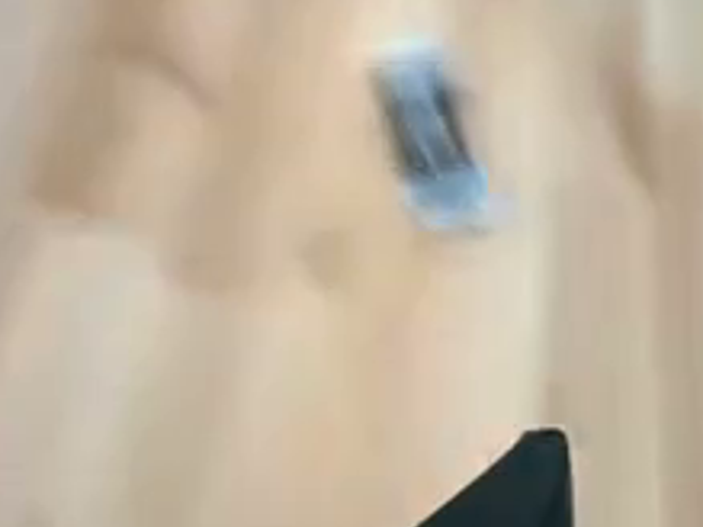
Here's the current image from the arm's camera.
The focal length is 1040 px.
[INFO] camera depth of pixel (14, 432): 344 millimeters
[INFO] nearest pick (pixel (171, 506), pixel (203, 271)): pixel (171, 506)
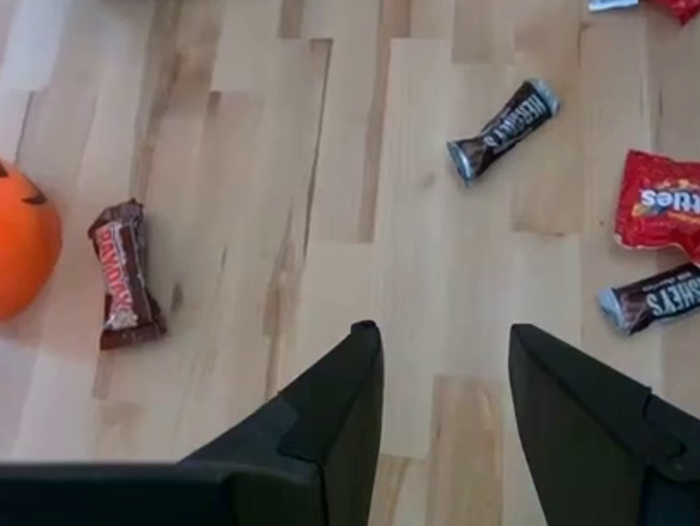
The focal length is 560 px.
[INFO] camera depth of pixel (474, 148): 347 millimeters
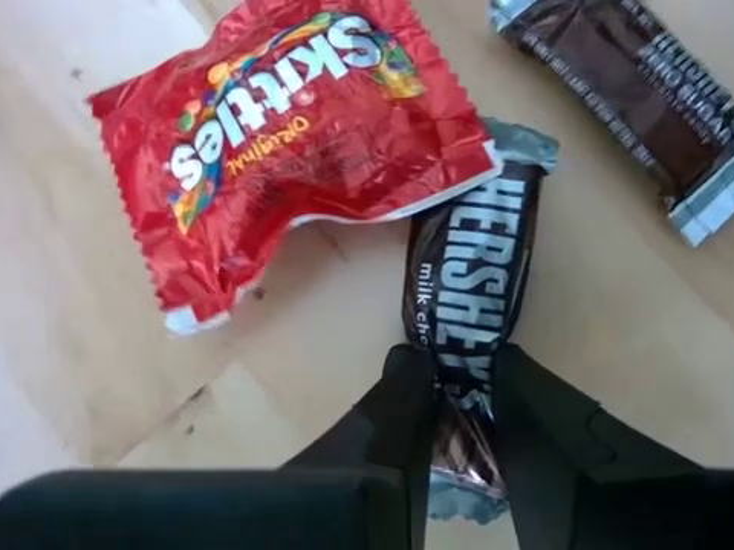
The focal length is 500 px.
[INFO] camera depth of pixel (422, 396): 80 millimeters
